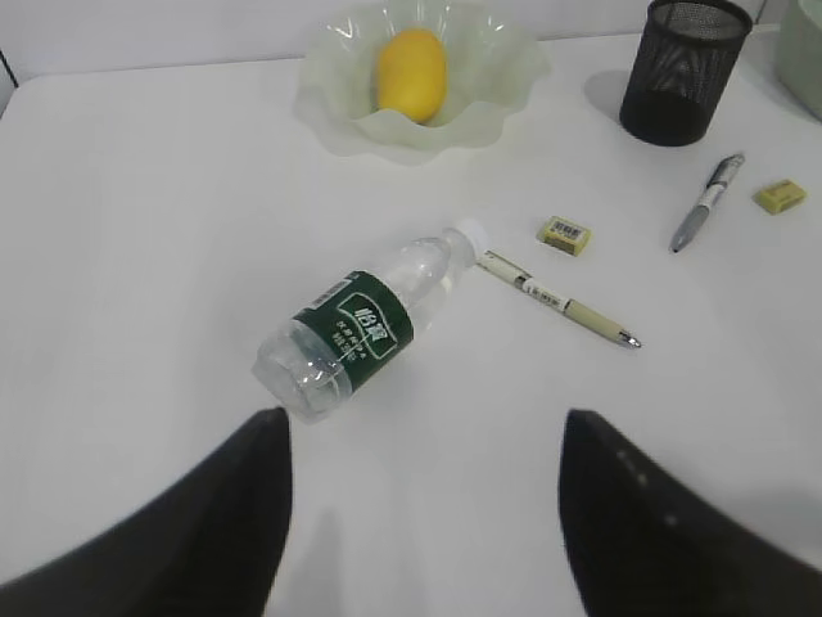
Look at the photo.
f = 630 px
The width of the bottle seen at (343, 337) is 2.2 in.
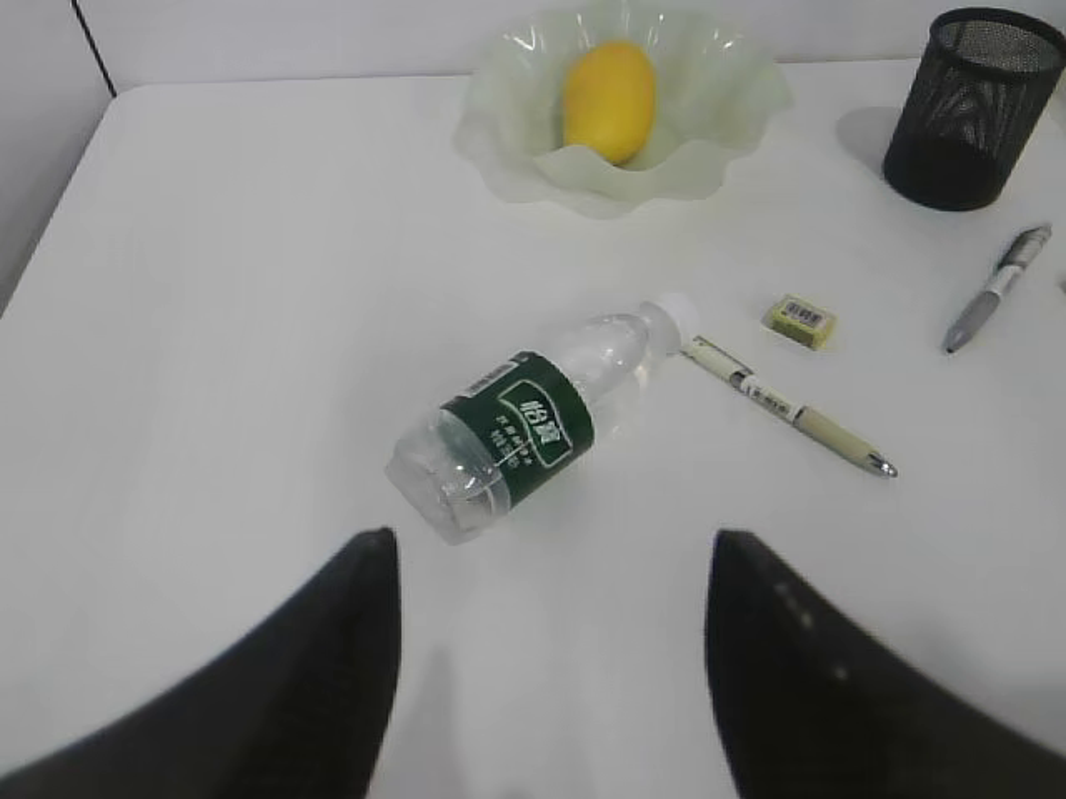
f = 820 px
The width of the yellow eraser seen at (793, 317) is 1.3 in.
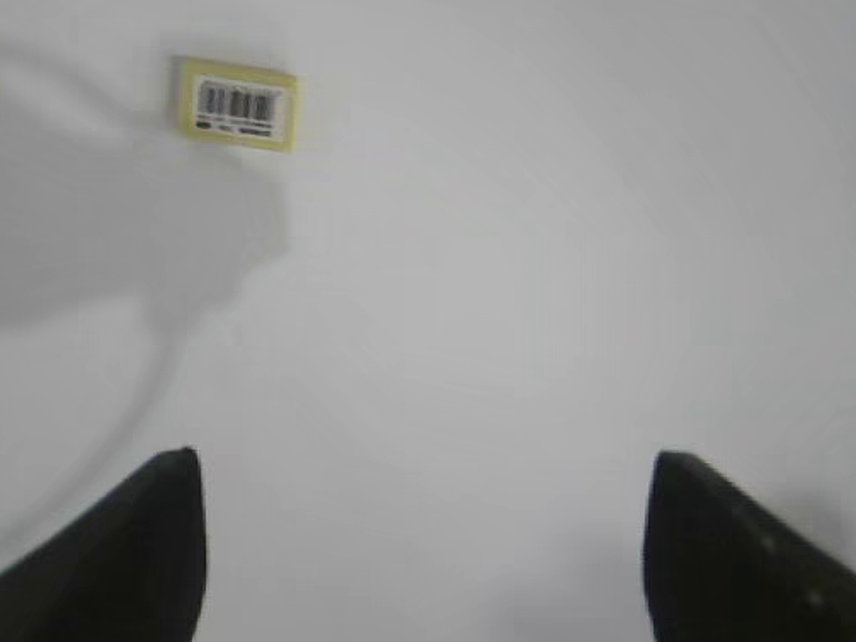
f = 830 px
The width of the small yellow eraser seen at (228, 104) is 0.8 in.
